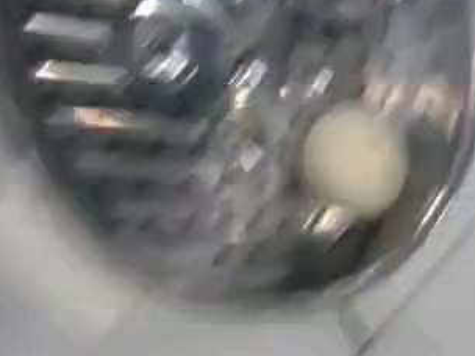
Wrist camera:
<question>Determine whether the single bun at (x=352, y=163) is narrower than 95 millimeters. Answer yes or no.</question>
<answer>yes</answer>
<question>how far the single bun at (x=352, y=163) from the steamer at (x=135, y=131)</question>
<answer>roughly 134 millimeters</answer>
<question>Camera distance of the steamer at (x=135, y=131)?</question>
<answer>roughly 297 millimeters</answer>
